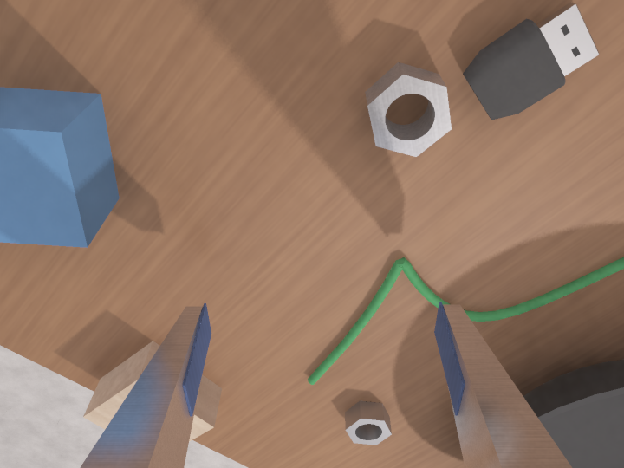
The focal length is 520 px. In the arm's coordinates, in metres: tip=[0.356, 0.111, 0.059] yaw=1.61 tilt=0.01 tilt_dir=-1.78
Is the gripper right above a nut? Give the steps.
Nut: pixel (419, 129)
Spot straight below the gripper: (322, 271)
Gap right in the picture ≈ 0.025 m
Gap up in the picture ≈ 0.051 m
Picture right, in the arm's axes = (cos(yaw), sin(yaw)) = (cos(1.61), sin(1.61)) = (-0.039, 0.999)
Picture up, in the arm's axes = (-sin(yaw), cos(yaw)) = (-0.999, -0.039)
Move = gap right × picture right + gap up × picture up = 0.025 × (-0.039, 0.999) + 0.051 × (-0.999, -0.039) = (-0.052, 0.023) m
New position = tip + move = (0.356, 0.111) + (-0.052, 0.023) = (0.304, 0.134) m
Length of the move = √((-0.052)² + 0.023²) = 0.057 m
Lined up (within 0.02 m)? 0.057 ≥ 0.02, so no
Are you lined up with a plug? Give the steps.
Plug: pixel (529, 61)
Spot straight below the gripper: (322, 271)
Gap right in the picture ≈ 0.049 m
Gap up in the picture ≈ 0.069 m
Picture right, in the arm's axes = (cos(yaw), sin(yaw)) = (cos(1.61), sin(1.61)) = (-0.039, 0.999)
Picture up, in the arm's axes = (-sin(yaw), cos(yaw)) = (-0.999, -0.039)
Move = gap right × picture right + gap up × picture up = 0.049 × (-0.039, 0.999) + 0.069 × (-0.999, -0.039) = (-0.071, 0.046) m
New position = tip + move = (0.356, 0.111) + (-0.071, 0.046) = (0.285, 0.157) m
Length of the move = √((-0.071)² + 0.046²) = 0.085 m
Lined up (within 0.02 m)? 0.085 ≥ 0.02, so no
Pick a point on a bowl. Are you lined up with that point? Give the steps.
Bowl: pixel (589, 423)
Spot straight below the gripper: (322, 271)
Gap right in the picture ≈ 0.105 m
Gap up in the picture ≈ -0.073 m
Picture right, in the arm's axes = (cos(yaw), sin(yaw)) = (cos(1.61), sin(1.61)) = (-0.039, 0.999)
Picture up, in the arm's axes = (-sin(yaw), cos(yaw)) = (-0.999, -0.039)
Move = gap right × picture right + gap up × picture up = 0.105 × (-0.039, 0.999) + (-0.073) × (-0.999, -0.039) = (0.069, 0.108) m
New position = tip + move = (0.356, 0.111) + (0.069, 0.108) = (0.425, 0.219) m
Length of the move = √(0.069² + 0.108²) = 0.128 m
Lined up (within 0.02 m)? 0.128 ≥ 0.02, so no
